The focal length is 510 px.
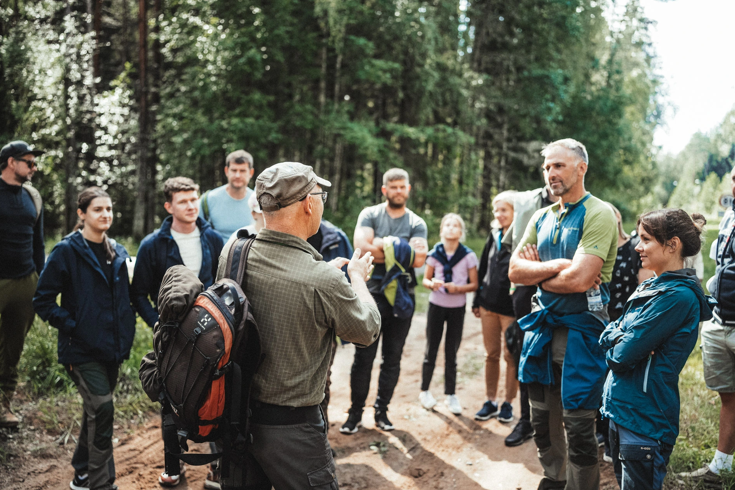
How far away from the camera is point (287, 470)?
2.12m

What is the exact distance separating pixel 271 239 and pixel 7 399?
4.19 meters

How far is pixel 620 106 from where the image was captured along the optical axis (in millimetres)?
21570

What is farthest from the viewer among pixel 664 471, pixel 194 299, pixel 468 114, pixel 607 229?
pixel 468 114

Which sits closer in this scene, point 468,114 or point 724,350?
point 724,350

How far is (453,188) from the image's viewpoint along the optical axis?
18069 mm

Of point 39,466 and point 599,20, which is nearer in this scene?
point 39,466

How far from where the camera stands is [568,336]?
3429 millimetres

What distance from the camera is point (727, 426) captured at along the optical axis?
12.1ft

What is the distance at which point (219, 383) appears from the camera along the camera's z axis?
6.54 ft

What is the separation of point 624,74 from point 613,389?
24447 mm

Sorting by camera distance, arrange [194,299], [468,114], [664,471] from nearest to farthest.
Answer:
[194,299]
[664,471]
[468,114]

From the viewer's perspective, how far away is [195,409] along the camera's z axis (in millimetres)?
2001

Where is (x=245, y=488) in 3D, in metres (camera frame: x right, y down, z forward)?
(-0.53, 1.05, 2.21)

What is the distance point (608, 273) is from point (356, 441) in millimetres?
2648

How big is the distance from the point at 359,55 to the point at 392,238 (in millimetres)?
11862

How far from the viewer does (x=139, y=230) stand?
1519 cm

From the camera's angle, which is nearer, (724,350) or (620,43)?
(724,350)

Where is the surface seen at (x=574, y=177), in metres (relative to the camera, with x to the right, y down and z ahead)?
(1.40, -0.46, 3.48)

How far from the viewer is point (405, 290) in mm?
4833

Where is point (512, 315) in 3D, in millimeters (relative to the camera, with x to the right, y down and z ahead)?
(1418, 694, 5031)

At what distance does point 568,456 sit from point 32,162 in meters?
5.07

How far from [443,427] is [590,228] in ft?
8.60
